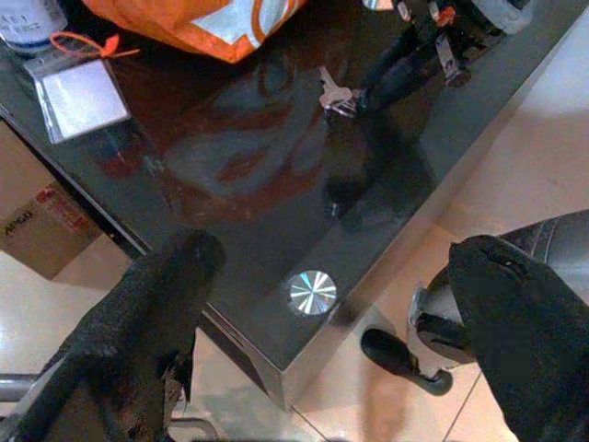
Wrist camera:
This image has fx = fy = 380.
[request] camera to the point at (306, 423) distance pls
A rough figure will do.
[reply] 0.69 meters
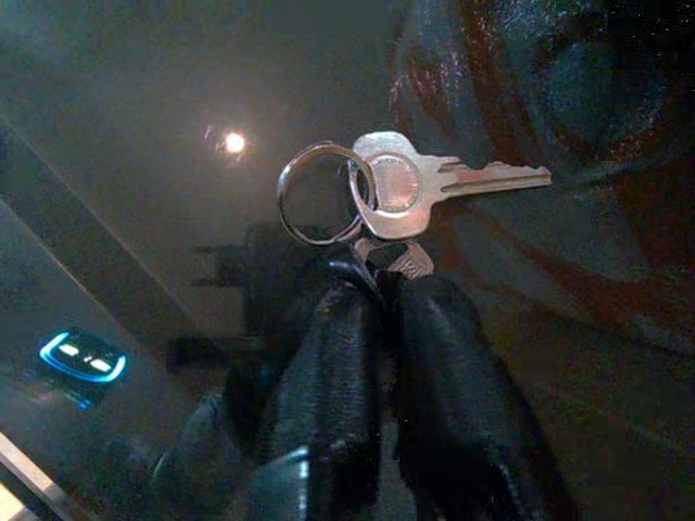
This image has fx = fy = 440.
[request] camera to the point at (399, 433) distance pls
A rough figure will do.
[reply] 0.07 meters
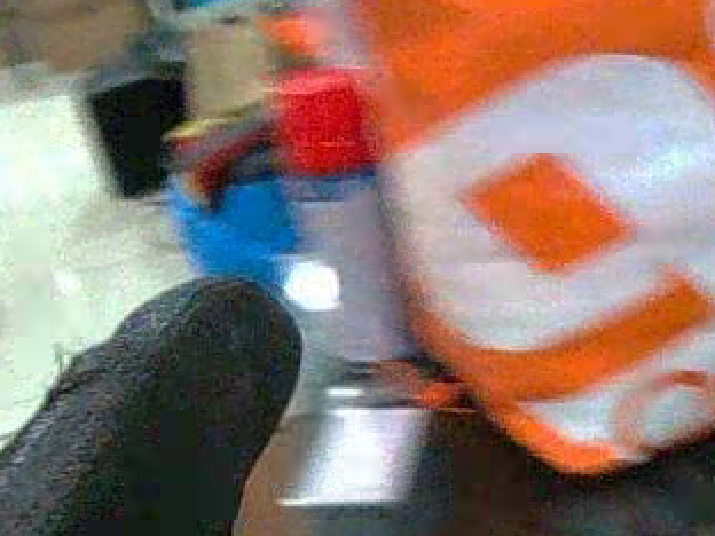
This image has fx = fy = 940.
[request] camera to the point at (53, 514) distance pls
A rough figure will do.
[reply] 0.07 meters
